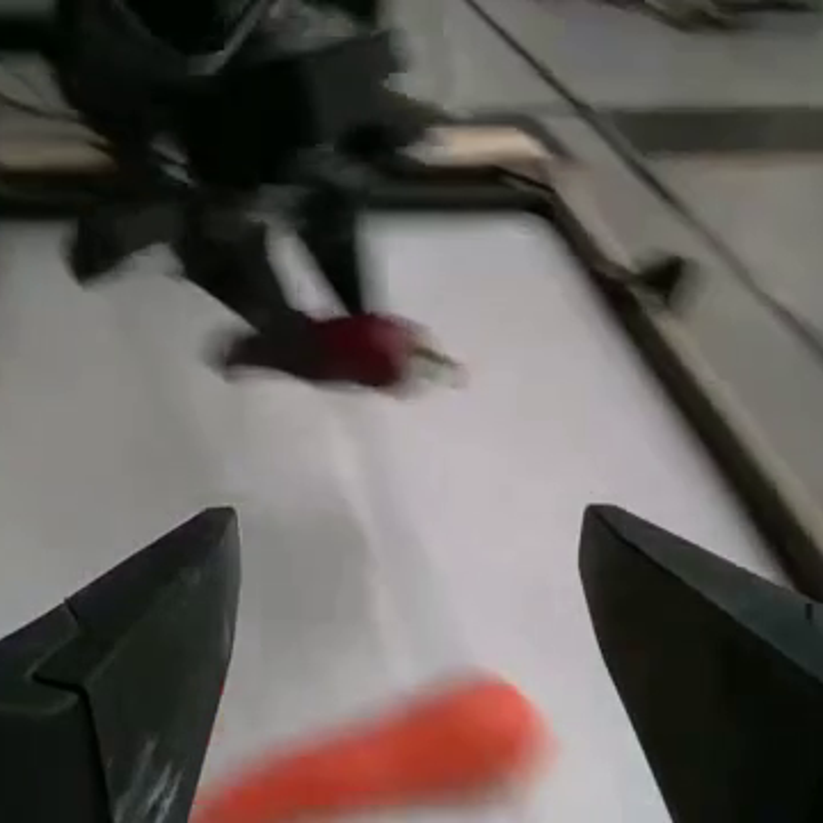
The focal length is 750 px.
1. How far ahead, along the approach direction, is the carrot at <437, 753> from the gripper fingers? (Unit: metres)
about 0.140 metres
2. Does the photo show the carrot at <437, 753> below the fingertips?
yes
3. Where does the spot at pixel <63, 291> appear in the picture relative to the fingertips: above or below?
above
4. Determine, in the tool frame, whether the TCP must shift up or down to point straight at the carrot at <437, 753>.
down
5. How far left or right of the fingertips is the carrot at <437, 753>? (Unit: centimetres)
right: 2.8 centimetres
